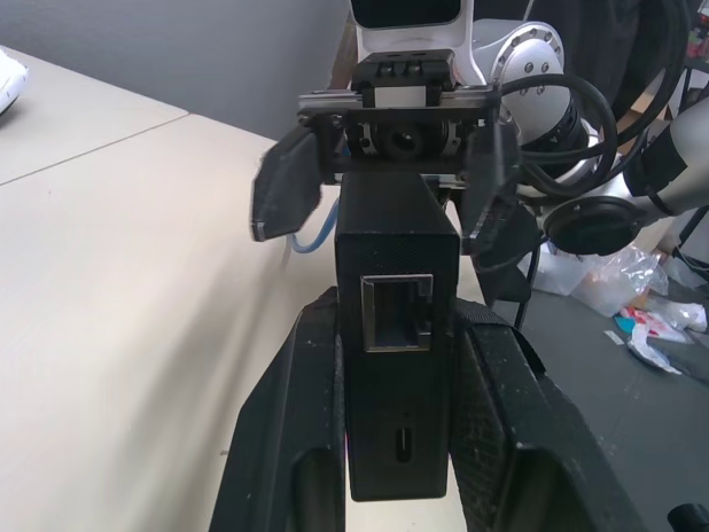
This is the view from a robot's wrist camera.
How far is pixel x=162, y=486 from me, looking through this camera?
A: 2 cm
B: 18 cm
C: 9 cm
D: 5 cm
B
Tell me how far it is between pixel x=154, y=292 and pixel x=425, y=200.
A: 23 cm
B: 5 cm
C: 11 cm
A
Looking at this photo, what's the depth of pixel x=379, y=461?
A: 14 cm
B: 8 cm
B
